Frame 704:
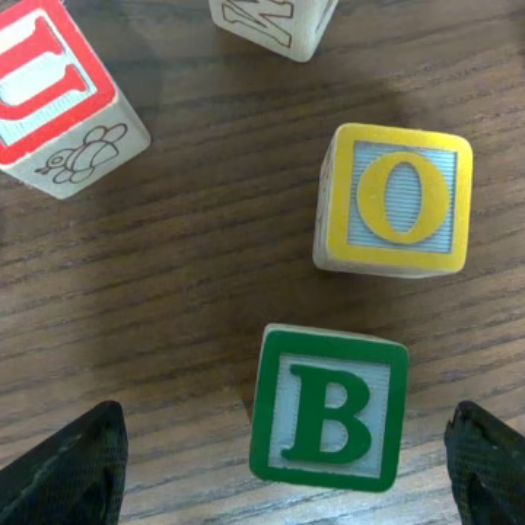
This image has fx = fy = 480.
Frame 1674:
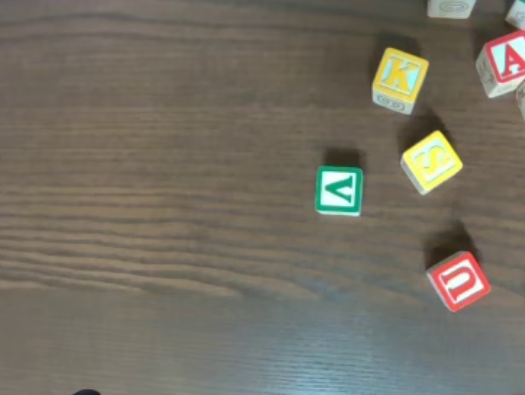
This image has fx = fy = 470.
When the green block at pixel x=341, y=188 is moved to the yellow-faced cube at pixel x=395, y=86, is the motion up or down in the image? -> Up
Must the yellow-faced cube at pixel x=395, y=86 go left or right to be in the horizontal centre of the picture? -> Left
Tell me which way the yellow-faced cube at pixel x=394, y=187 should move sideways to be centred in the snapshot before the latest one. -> Left
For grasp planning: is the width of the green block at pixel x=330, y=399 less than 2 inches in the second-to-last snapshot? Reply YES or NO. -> YES
